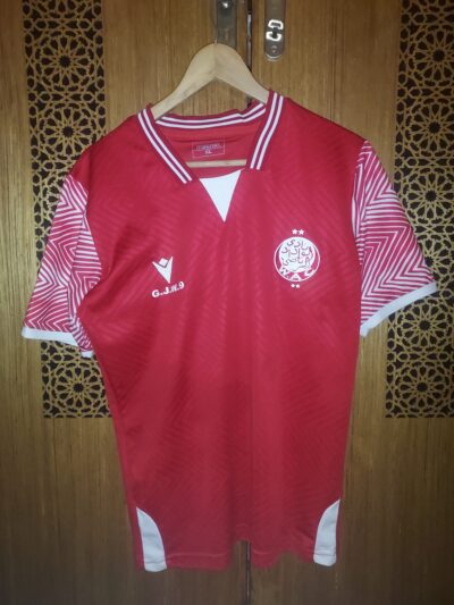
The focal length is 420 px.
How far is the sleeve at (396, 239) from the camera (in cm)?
65.8
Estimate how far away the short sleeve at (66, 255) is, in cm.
70.1
